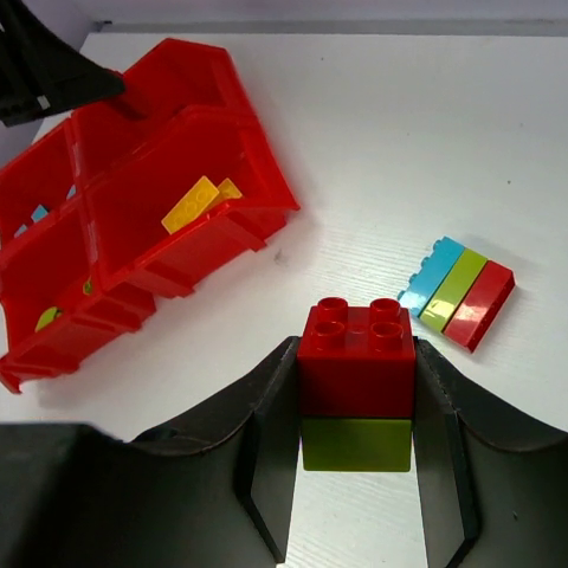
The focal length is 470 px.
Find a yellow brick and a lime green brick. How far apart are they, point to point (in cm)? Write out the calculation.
Yellow brick: pixel (202, 194), depth ≈ 45.0 cm
Lime green brick: pixel (337, 444), depth ≈ 13.3 cm
Offset in the image plane ≈ 19.4 cm
Depth offset = 45.0 - 13.3 = 31.7 cm
Straight-line distance = sqrt(offset in the image plane^2 + depth offset^2) = sqrt(19.4^2 + 31.7^2) = 37.2 cm
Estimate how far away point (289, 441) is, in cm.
11.7
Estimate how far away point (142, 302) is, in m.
0.458
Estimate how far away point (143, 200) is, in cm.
47.4
